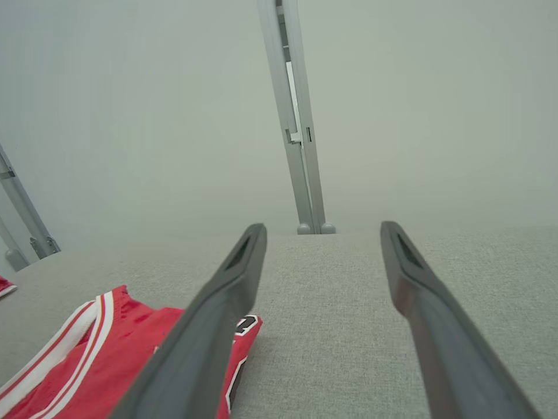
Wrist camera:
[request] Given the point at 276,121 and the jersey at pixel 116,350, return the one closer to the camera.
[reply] The jersey at pixel 116,350.
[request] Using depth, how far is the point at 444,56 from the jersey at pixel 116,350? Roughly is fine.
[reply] Roughly 70 cm.
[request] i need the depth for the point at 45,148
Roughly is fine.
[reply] Roughly 96 cm.
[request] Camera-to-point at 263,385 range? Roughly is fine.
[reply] Roughly 25 cm.
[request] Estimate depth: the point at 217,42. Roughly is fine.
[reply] Roughly 67 cm.
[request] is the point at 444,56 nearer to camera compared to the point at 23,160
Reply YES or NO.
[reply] YES.
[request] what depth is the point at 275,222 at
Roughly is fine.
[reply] Roughly 83 cm.
